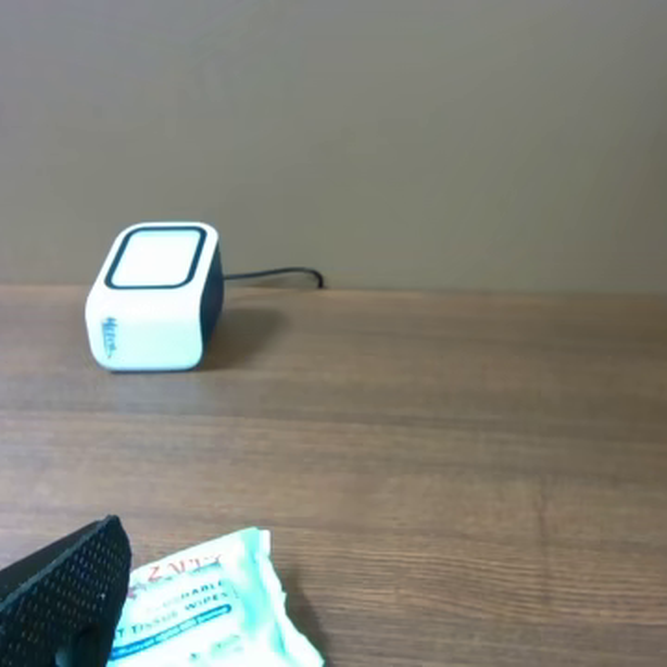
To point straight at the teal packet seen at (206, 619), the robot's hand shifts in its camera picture down.
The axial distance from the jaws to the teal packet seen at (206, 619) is 4.1 inches.
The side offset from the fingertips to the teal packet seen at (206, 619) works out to 3.5 inches to the left.
